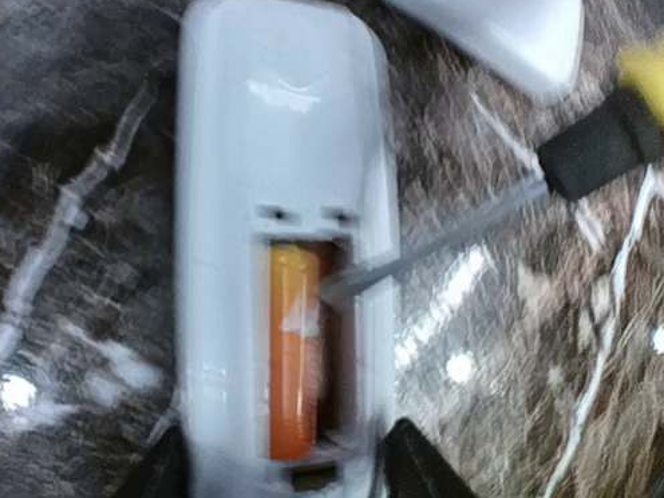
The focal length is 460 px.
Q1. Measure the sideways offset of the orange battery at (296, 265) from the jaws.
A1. Right by 0.001 meters.

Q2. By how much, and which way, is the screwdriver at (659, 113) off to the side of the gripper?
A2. Right by 0.049 meters.

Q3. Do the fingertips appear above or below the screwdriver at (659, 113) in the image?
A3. Below.

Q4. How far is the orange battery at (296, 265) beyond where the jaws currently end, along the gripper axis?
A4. 0.013 meters.

